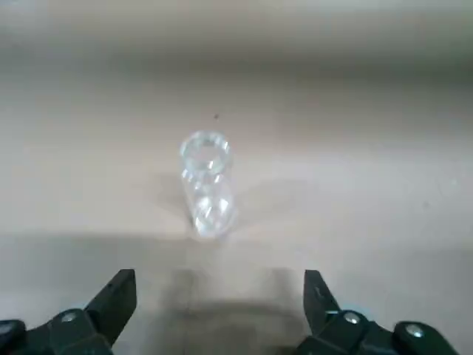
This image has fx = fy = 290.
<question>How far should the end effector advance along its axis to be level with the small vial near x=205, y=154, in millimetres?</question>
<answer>45 mm</answer>
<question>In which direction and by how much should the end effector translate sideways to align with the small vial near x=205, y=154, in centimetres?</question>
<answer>left: 1.4 cm</answer>
